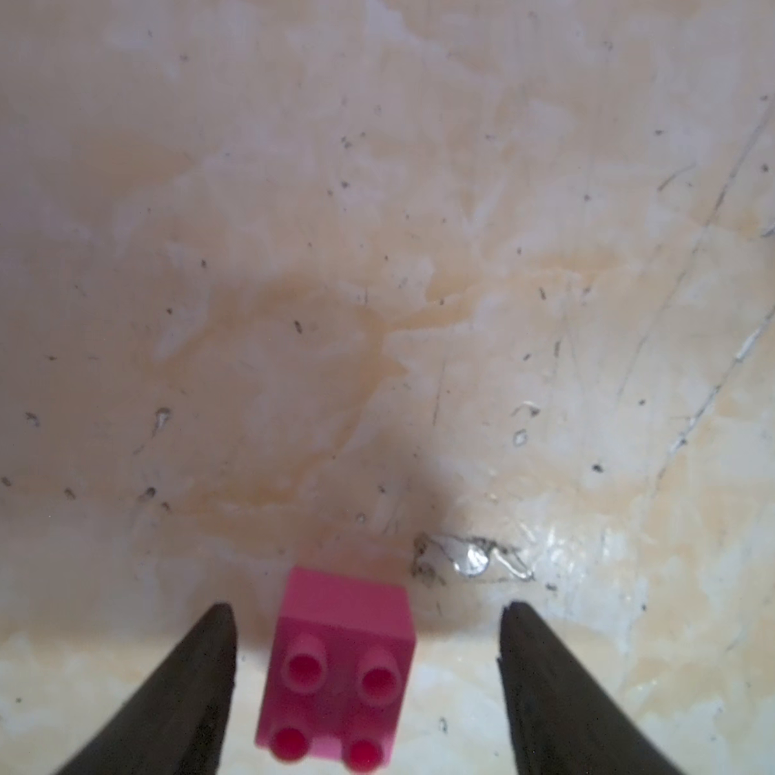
- the pink square brick camera depth: 0.10 meters
